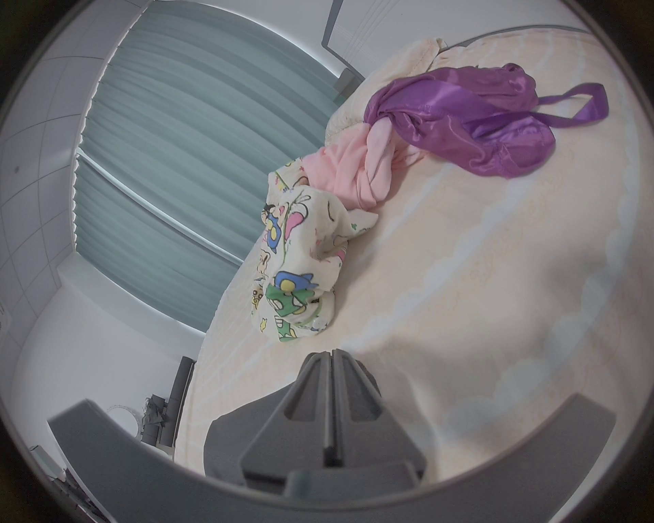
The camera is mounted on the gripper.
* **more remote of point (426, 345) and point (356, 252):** point (356, 252)
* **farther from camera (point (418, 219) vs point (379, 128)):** point (379, 128)
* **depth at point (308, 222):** 14 centimetres
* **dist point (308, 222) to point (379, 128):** 15 centimetres
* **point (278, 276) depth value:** 14 centimetres
